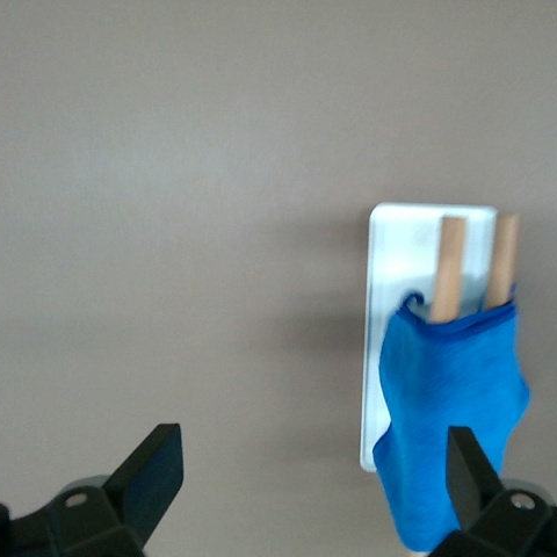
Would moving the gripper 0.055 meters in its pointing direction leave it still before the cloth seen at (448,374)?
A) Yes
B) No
A) Yes
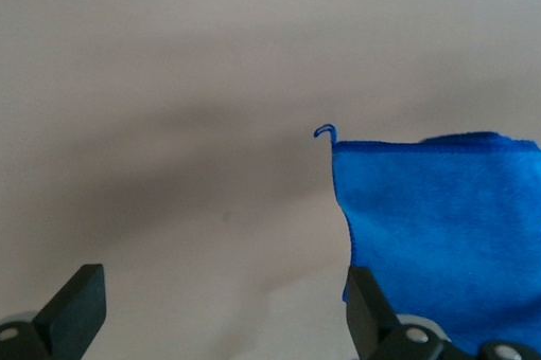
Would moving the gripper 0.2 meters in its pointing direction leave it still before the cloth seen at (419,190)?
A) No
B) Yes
A) No
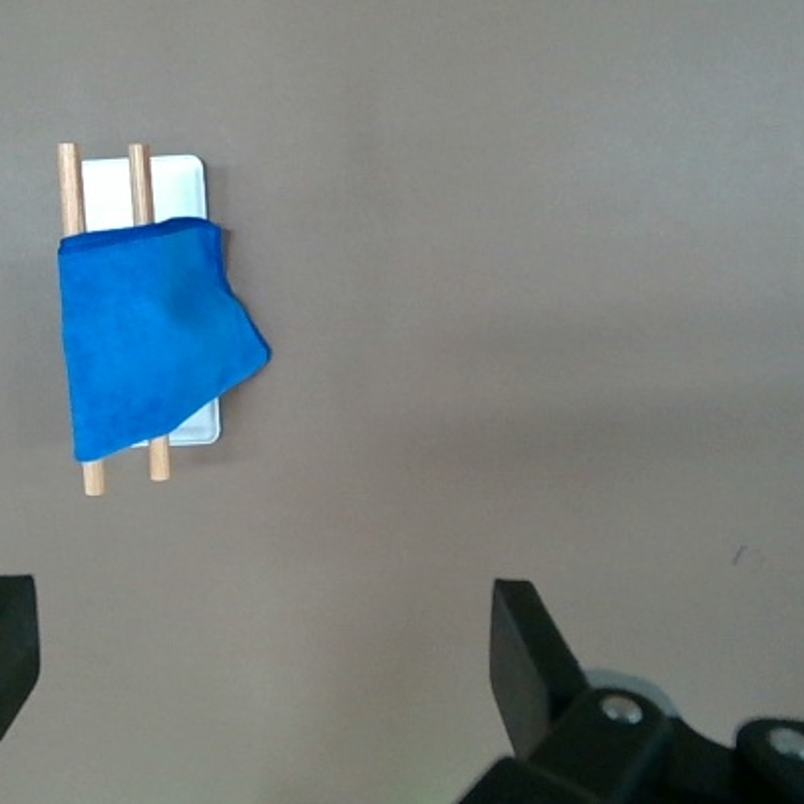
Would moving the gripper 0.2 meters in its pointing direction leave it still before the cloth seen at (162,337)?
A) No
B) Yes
B) Yes
